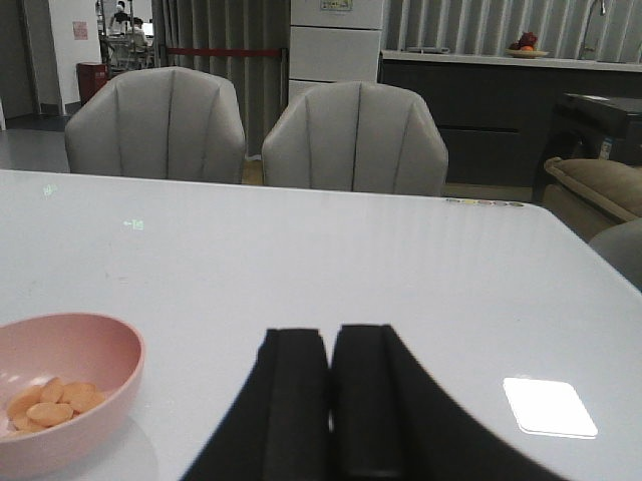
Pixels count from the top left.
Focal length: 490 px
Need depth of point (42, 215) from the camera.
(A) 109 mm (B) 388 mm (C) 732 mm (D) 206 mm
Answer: C
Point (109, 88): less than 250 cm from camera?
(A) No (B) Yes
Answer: B
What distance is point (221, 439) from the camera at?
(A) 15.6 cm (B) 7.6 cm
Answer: B
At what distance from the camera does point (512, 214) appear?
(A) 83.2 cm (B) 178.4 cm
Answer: A
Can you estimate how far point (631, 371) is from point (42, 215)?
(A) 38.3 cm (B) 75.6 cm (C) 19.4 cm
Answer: B
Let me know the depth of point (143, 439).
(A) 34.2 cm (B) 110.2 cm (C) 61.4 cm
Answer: A
